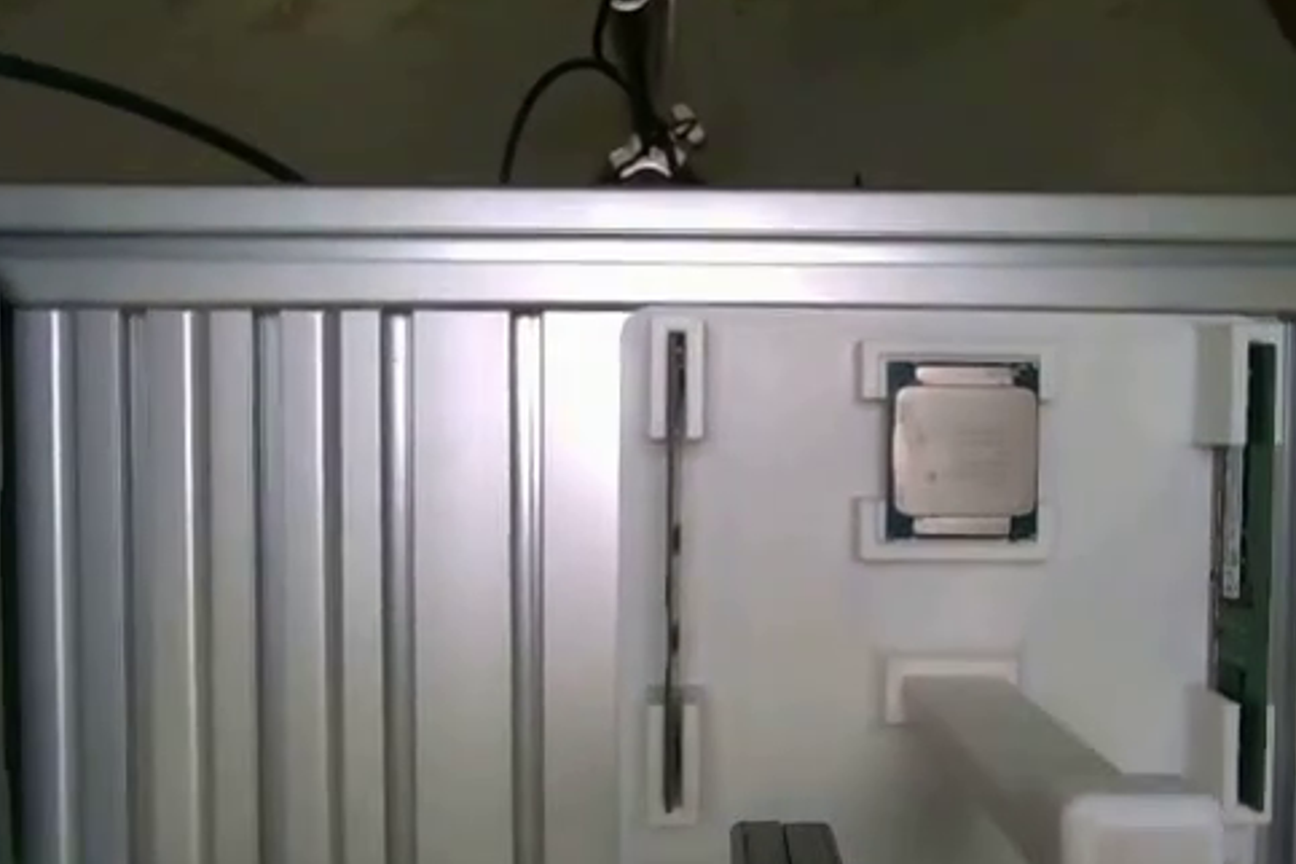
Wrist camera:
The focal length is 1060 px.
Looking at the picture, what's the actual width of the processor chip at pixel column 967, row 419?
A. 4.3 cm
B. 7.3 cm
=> A. 4.3 cm
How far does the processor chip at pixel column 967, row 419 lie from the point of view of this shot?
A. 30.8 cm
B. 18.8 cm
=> A. 30.8 cm
